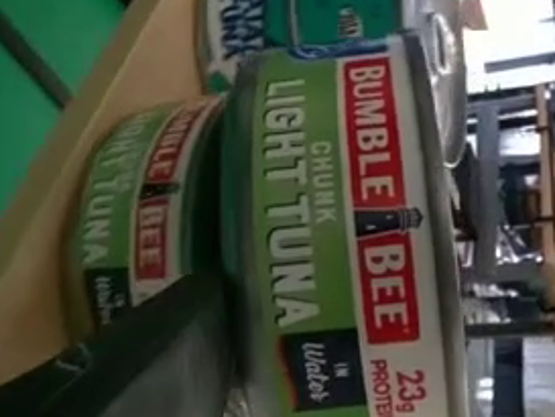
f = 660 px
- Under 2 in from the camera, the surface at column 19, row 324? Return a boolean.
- False
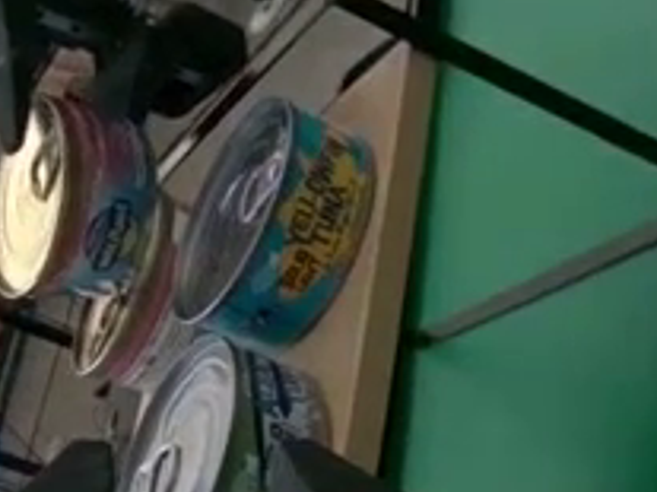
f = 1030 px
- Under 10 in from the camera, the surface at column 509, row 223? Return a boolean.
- False
